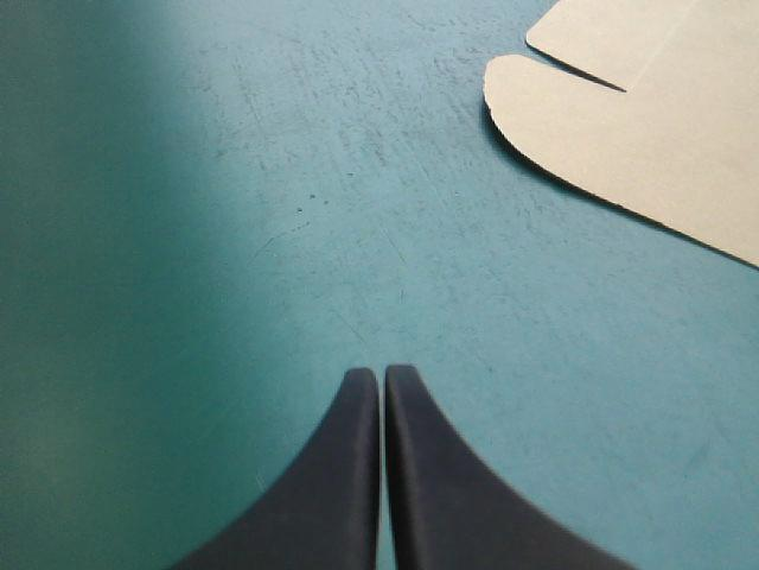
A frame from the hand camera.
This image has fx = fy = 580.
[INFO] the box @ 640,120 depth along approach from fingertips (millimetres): 306
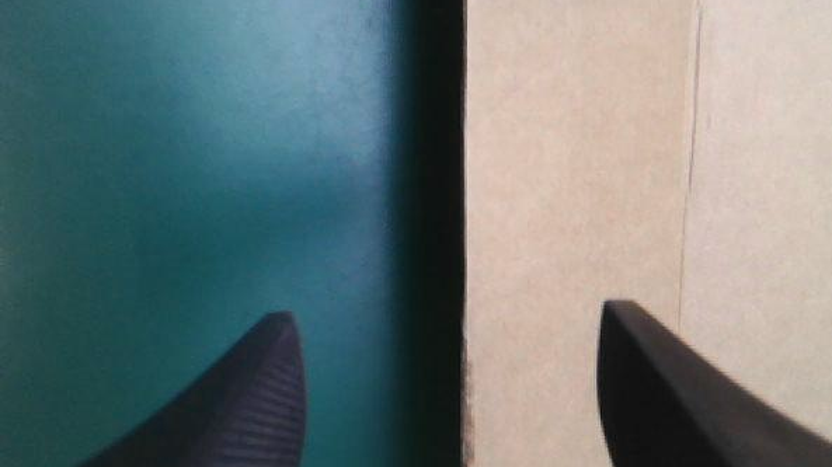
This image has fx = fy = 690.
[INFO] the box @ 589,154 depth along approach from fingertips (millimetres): 115
